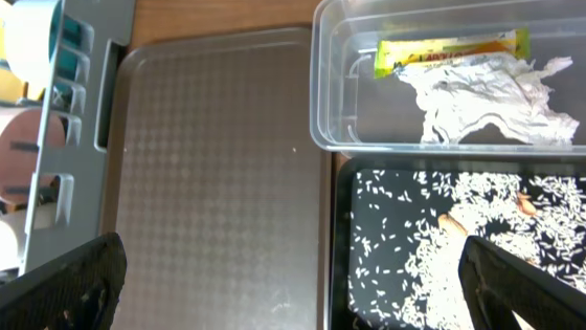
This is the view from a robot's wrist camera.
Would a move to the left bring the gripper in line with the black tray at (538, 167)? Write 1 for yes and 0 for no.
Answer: 0
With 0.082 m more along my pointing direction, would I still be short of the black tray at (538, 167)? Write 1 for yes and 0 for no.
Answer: 1
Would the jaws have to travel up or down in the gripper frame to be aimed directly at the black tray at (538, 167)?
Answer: down
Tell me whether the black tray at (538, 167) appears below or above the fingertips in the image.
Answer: above
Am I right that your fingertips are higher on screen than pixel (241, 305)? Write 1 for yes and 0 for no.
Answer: 1
